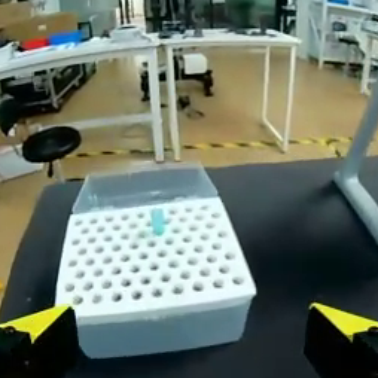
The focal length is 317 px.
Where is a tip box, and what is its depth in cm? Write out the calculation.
Location: (150, 268)
Opposite edges: (58, 271), (241, 248)
Apparent size = √((241 − 58)² + (271 − 248)²) = 184 px
Real size ≈ 13.1 cm
Depth = focal length × real size / apparent size = 317 × 13.1 / 184 = 22.6 cm
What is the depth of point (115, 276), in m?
0.200
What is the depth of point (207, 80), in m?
2.911
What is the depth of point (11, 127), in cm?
134.0
